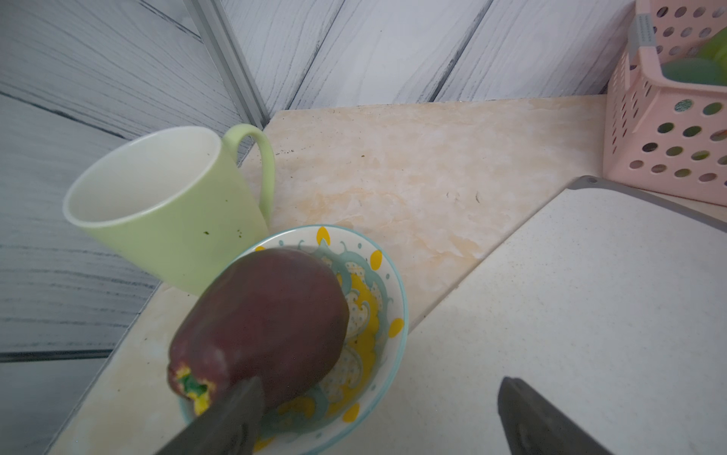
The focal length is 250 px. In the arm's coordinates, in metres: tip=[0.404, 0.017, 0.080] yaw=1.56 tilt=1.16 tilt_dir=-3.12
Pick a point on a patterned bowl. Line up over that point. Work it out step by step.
Patterned bowl: at (319, 416)
Spot straight below the gripper: (372, 389)
Error right in the image ≈ -0.029 m
Error up in the image ≈ -0.006 m
Image right, in the arm's axes = (cos(yaw), sin(yaw)) = (cos(1.56), sin(1.56)) = (0.011, 1.000)
Image up, in the arm's axes = (-sin(yaw), cos(yaw)) = (-1.000, 0.011)
Move = error right · image right + error up · image up = -0.029 · (0.011, 1.000) + (-0.006) · (-1.000, 0.011) = (0.006, -0.029) m
New position = tip + move = (0.404, 0.017) + (0.006, -0.029) = (0.410, -0.012) m
Length of the move = √(0.006² + (-0.029)²) = 0.030 m
Lined up before the move (within 0.02 m)? 0.030 ≥ 0.02, so no
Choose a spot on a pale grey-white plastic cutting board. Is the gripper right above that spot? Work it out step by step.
Pale grey-white plastic cutting board: at (589, 310)
Spot straight below the gripper: (372, 389)
Error right in the image ≈ 0.137 m
Error up in the image ≈ 0.045 m
Image right, in the arm's axes = (cos(yaw), sin(yaw)) = (cos(1.56), sin(1.56)) = (0.011, 1.000)
Image up, in the arm's axes = (-sin(yaw), cos(yaw)) = (-1.000, 0.011)
Move = error right · image right + error up · image up = 0.137 · (0.011, 1.000) + 0.045 · (-1.000, 0.011) = (-0.043, 0.137) m
New position = tip + move = (0.404, 0.017) + (-0.043, 0.137) = (0.361, 0.154) m
Length of the move = √((-0.043)² + 0.137²) = 0.144 m
Lined up (within 0.02 m)? 0.144 ≥ 0.02, so no
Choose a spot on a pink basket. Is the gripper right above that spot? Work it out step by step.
Pink basket: at (665, 144)
Spot straight below the gripper: (372, 389)
Error right in the image ≈ 0.226 m
Error up in the image ≈ 0.148 m
Image right, in the arm's axes = (cos(yaw), sin(yaw)) = (cos(1.56), sin(1.56)) = (0.011, 1.000)
Image up, in the arm's axes = (-sin(yaw), cos(yaw)) = (-1.000, 0.011)
Move = error right · image right + error up · image up = 0.226 · (0.011, 1.000) + 0.148 · (-1.000, 0.011) = (-0.146, 0.228) m
New position = tip + move = (0.404, 0.017) + (-0.146, 0.228) = (0.258, 0.245) m
Length of the move = √((-0.146)² + 0.228²) = 0.271 m
Lined up (within 0.02 m)? 0.271 ≥ 0.02, so no
